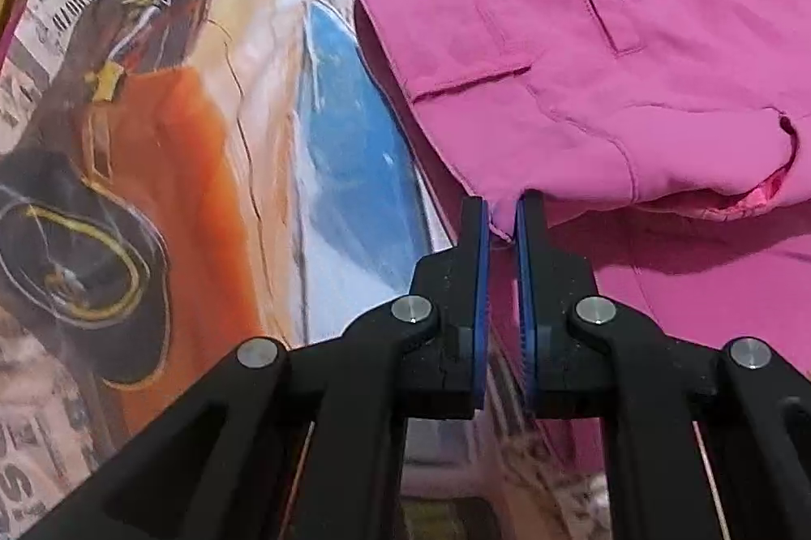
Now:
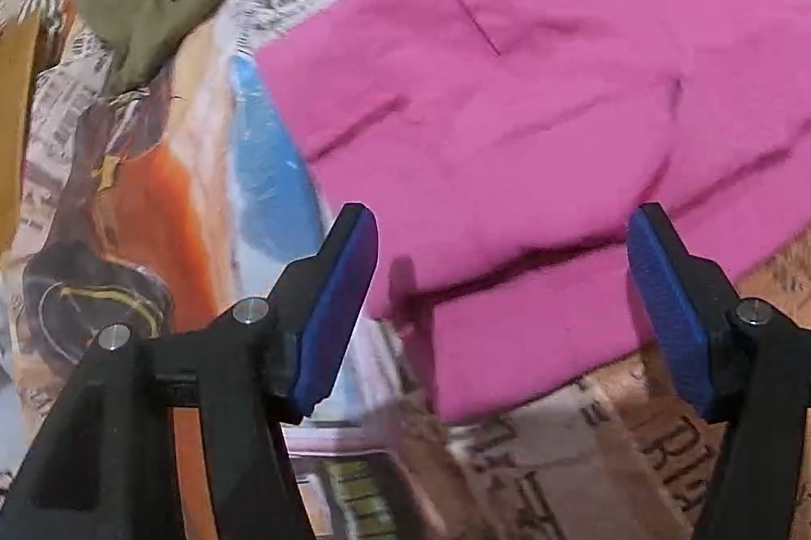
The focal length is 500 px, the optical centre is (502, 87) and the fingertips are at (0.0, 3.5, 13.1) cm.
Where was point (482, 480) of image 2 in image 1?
[582, 526]
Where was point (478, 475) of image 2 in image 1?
[578, 521]
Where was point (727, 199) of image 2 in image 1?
out of view
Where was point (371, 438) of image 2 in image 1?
[466, 481]
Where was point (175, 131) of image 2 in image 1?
[210, 64]
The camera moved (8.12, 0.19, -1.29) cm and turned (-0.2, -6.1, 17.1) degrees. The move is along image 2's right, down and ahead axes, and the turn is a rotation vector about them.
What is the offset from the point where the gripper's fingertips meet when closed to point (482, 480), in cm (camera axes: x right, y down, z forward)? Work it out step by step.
Match in image 1: (582, 526)
Lens distortion: too large to triangulate
Estimated depth ≈ 11.6 cm
Right of the camera ≈ -0.6 cm
Down from the camera ≈ 11.9 cm
From the fingertips = (right, down, depth) − fingertips = (-0.6, 11.9, 11.6) − (0.0, 3.5, 13.1) = (-0.6, 8.4, -1.5) cm
Would the fingertips close on that exact spot? no
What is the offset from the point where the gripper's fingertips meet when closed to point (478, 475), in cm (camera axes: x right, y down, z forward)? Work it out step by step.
Match in image 1: (578, 521)
Lens distortion: too large to triangulate
Estimated depth ≈ 11.7 cm
Right of the camera ≈ -0.7 cm
Down from the camera ≈ 11.7 cm
From the fingertips = (right, down, depth) − fingertips = (-0.7, 11.7, 11.7) − (0.0, 3.5, 13.1) = (-0.7, 8.2, -1.4) cm
Would the fingertips close on that exact spot? no
